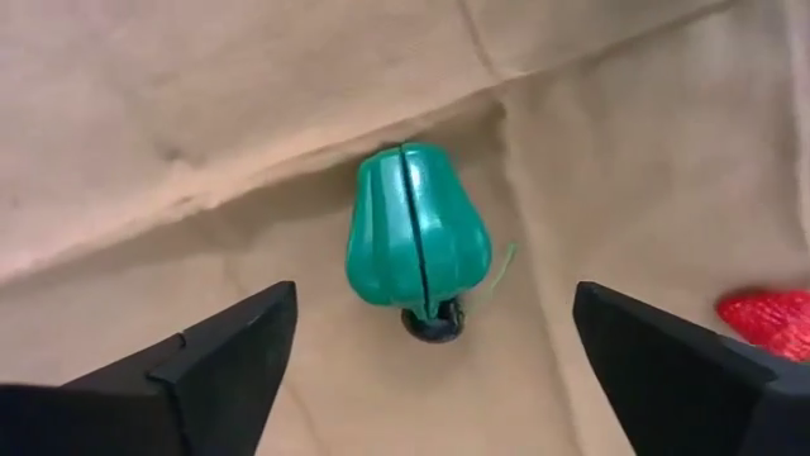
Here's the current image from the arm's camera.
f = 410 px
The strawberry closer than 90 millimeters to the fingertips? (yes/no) no
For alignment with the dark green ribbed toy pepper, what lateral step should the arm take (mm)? left by 6 millimeters
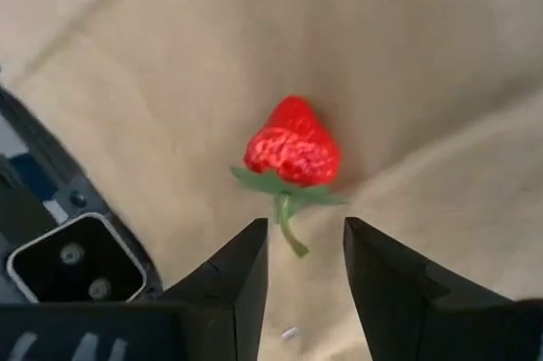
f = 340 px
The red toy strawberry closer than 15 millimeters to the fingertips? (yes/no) no
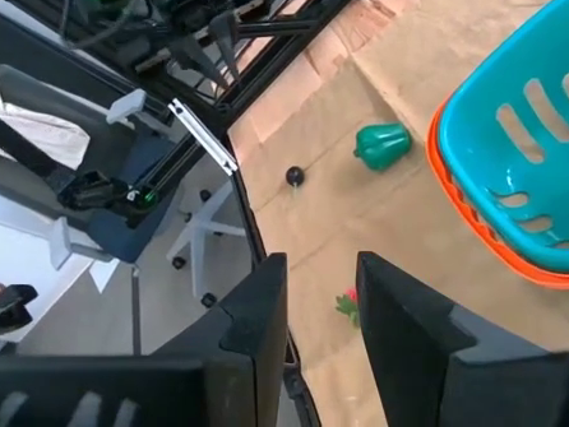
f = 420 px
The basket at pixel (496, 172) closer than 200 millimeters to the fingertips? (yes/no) no
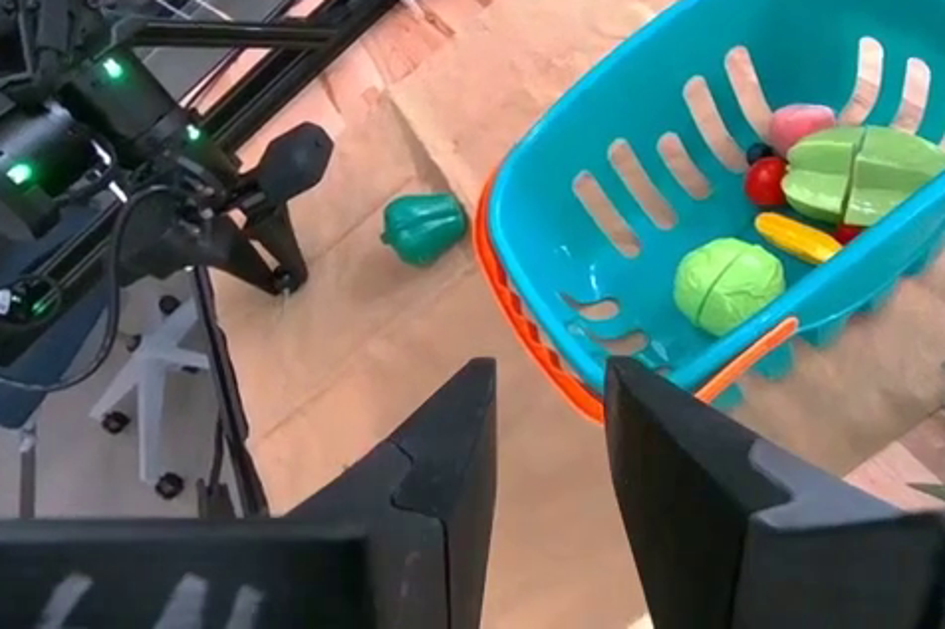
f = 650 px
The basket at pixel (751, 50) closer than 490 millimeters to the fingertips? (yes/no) yes
